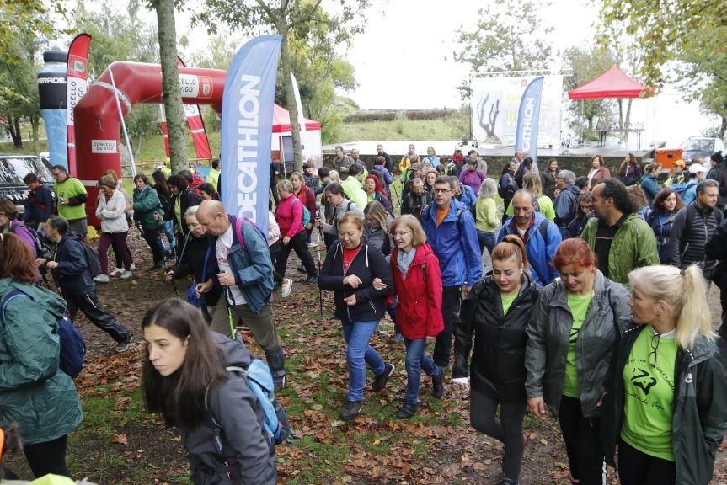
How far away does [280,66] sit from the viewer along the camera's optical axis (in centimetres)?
2967

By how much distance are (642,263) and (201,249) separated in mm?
3859

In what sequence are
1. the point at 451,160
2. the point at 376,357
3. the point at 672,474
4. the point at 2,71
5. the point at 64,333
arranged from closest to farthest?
the point at 672,474 < the point at 64,333 < the point at 376,357 < the point at 451,160 < the point at 2,71

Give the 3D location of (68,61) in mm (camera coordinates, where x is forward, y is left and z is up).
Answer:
(14033, 7358, 4531)

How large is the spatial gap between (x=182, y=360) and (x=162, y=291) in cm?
760

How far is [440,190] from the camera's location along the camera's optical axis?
18.2 ft

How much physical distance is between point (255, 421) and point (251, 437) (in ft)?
0.21

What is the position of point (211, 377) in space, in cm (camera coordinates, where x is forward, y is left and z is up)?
(226, 62, -55)

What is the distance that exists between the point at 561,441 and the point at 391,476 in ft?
5.01

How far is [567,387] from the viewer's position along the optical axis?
3237 millimetres

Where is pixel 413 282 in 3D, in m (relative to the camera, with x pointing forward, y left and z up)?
(4.61, -0.42, -0.34)

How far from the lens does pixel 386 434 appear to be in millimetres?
4780

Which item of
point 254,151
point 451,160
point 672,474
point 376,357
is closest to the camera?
point 672,474

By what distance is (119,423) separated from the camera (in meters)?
5.16

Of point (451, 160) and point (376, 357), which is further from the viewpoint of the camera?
point (451, 160)

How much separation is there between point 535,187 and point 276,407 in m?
5.18

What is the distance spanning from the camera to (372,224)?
5.88 metres

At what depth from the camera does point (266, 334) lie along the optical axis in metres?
5.24

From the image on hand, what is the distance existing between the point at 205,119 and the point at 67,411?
48.1 metres

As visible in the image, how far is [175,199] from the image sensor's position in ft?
30.3

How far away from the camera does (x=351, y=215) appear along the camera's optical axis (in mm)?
4581
